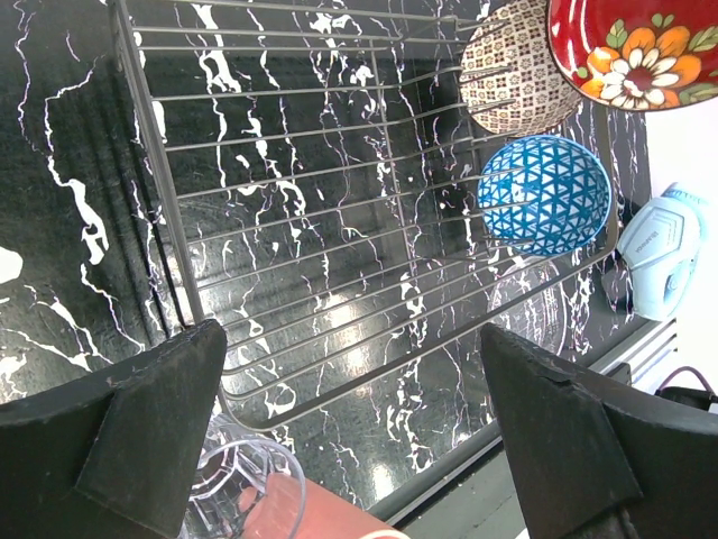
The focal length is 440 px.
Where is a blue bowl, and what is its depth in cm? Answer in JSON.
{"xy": [559, 180], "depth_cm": 39.5}
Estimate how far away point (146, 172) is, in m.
0.29
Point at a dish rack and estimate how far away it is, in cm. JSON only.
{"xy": [365, 298], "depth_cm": 39.2}
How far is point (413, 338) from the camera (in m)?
0.43
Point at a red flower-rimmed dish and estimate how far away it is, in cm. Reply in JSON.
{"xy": [634, 55], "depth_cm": 30.6}
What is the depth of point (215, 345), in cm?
13.7
